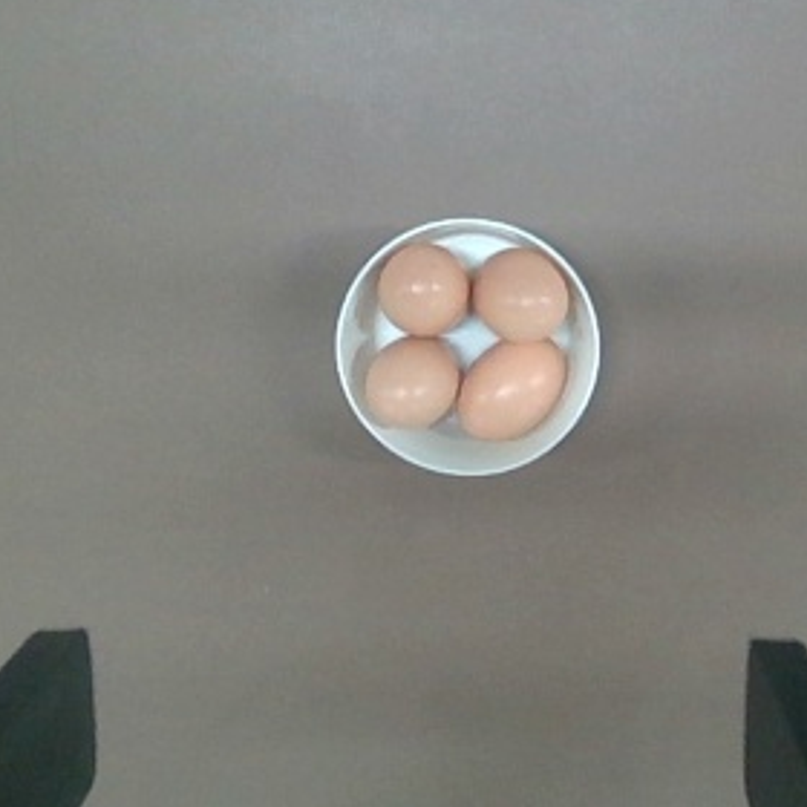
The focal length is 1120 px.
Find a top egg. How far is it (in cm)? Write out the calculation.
Location: (517, 298)
Endpoints: (488, 260), (555, 328)
Apparent size = √((555 − 488)² + (328 − 260)²) = 95 px
Actual size ≈ 4.3 cm
Depth = focal length × actual size / apparent size = 1120 × 4.3 / 95 = 50.7 cm
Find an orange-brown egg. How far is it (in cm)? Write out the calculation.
Location: (410, 393)
Endpoints: (367, 383), (456, 383)
Apparent size = 456 − 367 = 89 px
Actual size ≈ 4.0 cm
Depth = focal length × actual size / apparent size = 1120 × 4.0 / 89 = 50.3 cm
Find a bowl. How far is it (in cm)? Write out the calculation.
Location: (448, 451)
Endpoints: (335, 347), (598, 347)
Apparent size = 598 − 335 = 263 px
Actual size ≈ 12.0 cm
Depth = focal length × actual size / apparent size = 1120 × 12.0 / 263 = 51.1 cm
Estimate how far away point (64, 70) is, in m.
0.533
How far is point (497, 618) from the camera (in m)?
0.572
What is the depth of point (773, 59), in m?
0.527
